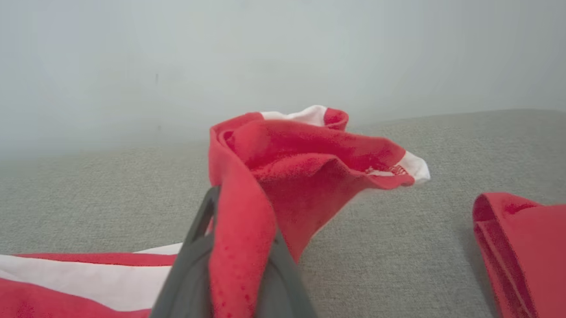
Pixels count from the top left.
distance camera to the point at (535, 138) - 29.0 cm
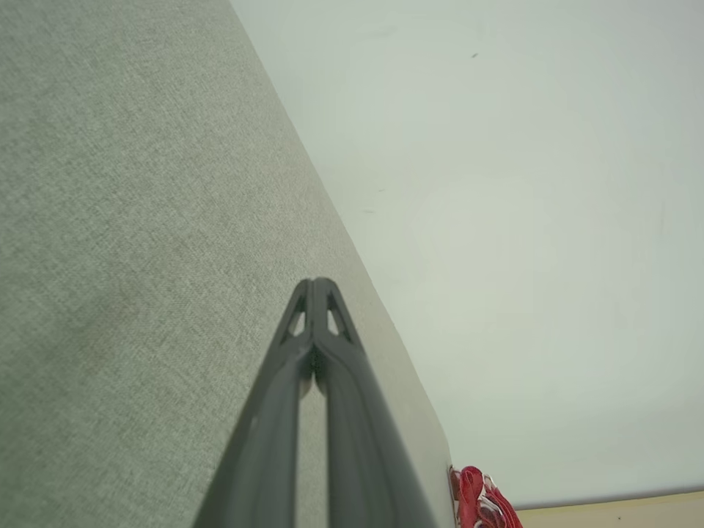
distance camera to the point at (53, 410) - 9.8 cm
